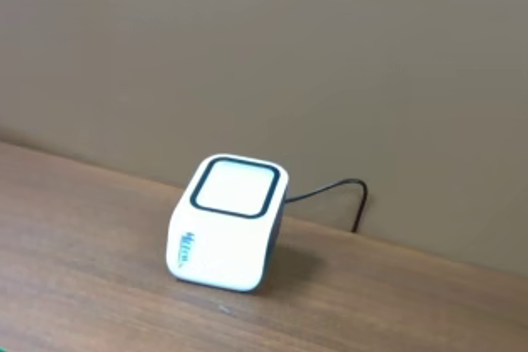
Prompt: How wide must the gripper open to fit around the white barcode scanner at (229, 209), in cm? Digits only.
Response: 9.4

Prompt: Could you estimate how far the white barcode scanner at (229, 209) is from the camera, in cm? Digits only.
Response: 49.6

